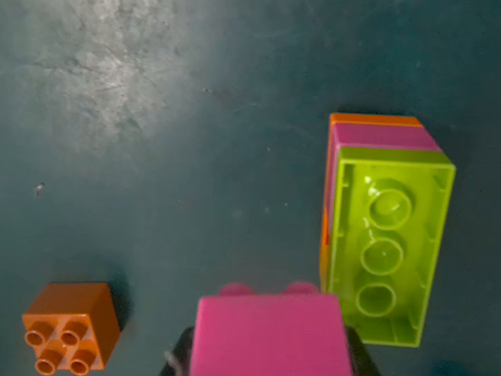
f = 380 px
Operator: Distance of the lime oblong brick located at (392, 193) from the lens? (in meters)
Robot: The camera is 0.117 meters from the lime oblong brick located at (392, 193).
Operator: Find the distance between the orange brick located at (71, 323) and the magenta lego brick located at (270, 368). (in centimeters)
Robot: 13.9 centimeters or so.
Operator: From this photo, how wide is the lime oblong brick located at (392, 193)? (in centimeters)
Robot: Best guess: 3.3 centimeters.
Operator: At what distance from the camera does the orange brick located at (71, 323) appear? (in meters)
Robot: Maybe 0.174 meters.
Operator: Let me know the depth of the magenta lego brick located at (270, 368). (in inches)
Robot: 2.9 inches from the camera.
